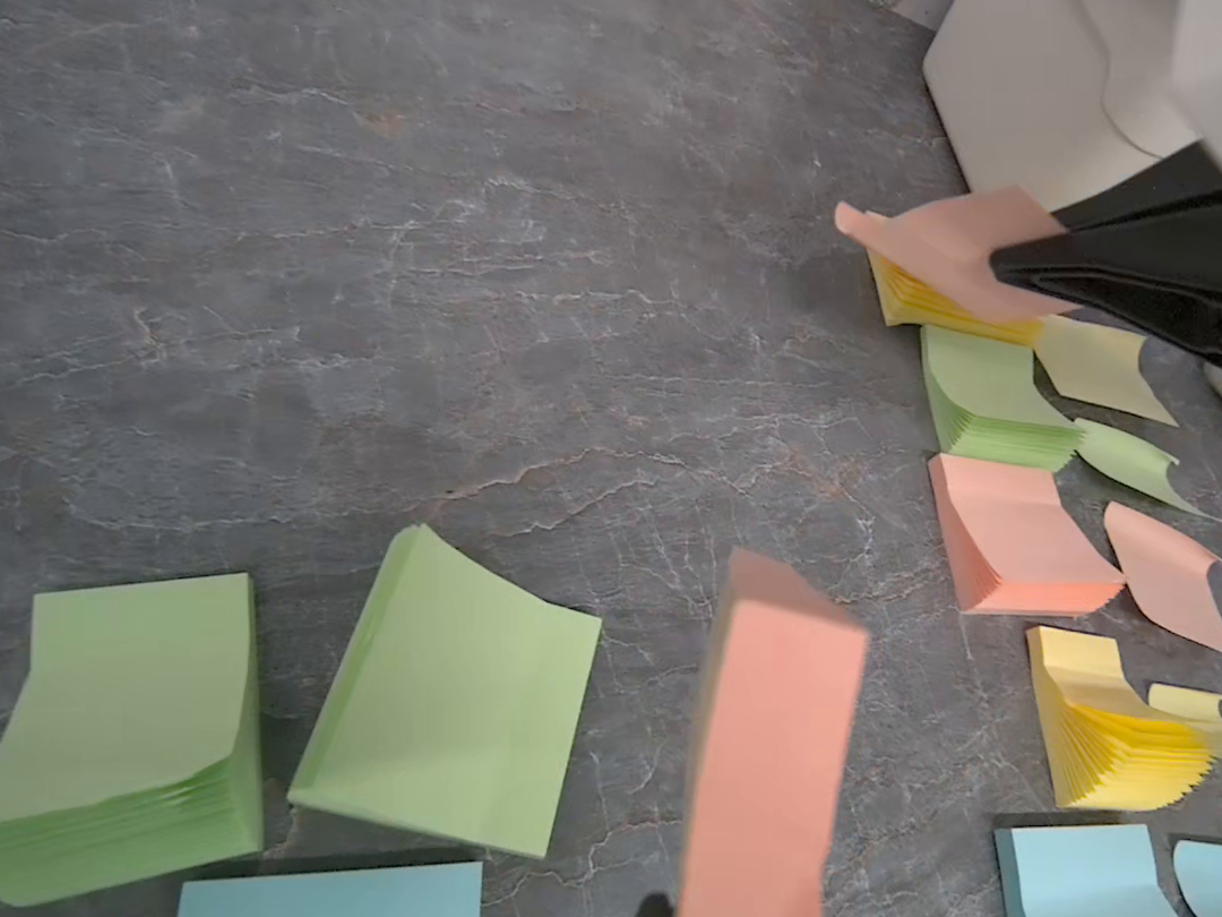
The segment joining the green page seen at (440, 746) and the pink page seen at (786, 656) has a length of 20 centimeters.
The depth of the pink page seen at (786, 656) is 6 centimeters.
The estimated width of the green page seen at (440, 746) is 8 centimeters.
